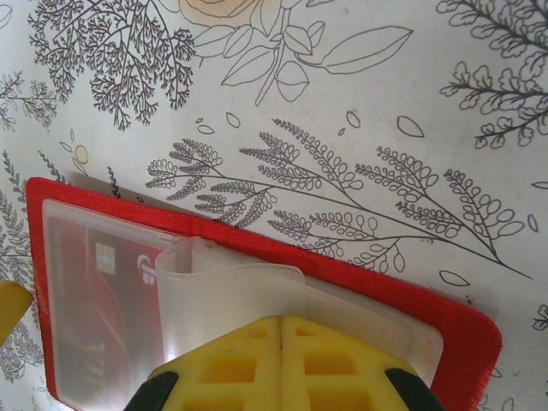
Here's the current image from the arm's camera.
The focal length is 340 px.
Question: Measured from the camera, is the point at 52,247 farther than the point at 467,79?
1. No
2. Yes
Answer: 2.

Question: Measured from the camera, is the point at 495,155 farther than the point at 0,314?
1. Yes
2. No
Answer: 2.

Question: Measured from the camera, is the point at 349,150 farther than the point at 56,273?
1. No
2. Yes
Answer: 1.

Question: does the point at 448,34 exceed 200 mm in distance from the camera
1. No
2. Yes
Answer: 1.

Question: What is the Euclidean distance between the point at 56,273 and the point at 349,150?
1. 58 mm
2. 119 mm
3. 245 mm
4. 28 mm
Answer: 2.

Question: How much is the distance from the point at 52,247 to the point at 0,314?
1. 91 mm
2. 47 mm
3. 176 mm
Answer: 2.

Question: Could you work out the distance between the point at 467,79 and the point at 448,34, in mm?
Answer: 10 mm

